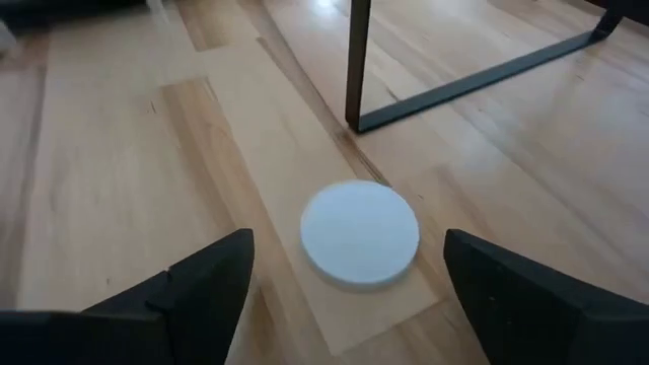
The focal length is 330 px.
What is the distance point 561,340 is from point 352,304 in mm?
63

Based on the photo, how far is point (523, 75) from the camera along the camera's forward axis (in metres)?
0.197

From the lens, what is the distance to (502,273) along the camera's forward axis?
0.078 meters

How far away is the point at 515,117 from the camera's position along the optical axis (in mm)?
173

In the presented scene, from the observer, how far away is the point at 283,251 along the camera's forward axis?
4.98 inches

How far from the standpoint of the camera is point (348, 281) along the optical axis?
116mm

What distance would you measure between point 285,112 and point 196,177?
6.0 cm

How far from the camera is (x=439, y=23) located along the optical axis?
0.240 meters

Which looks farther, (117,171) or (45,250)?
(117,171)

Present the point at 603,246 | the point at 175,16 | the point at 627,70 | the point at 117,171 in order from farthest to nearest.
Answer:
1. the point at 175,16
2. the point at 627,70
3. the point at 117,171
4. the point at 603,246

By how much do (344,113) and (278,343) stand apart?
0.388ft

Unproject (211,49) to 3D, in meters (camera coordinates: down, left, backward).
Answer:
(-0.092, 0.076, -0.224)

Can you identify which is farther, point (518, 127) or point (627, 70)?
point (627, 70)

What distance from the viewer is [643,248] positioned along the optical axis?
4.89 inches

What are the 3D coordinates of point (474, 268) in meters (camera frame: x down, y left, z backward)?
(0.023, -0.041, -0.089)

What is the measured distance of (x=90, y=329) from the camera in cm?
4.1

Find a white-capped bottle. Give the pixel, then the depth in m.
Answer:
(361,232), 0.127 m

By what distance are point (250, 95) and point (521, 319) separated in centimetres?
16.6
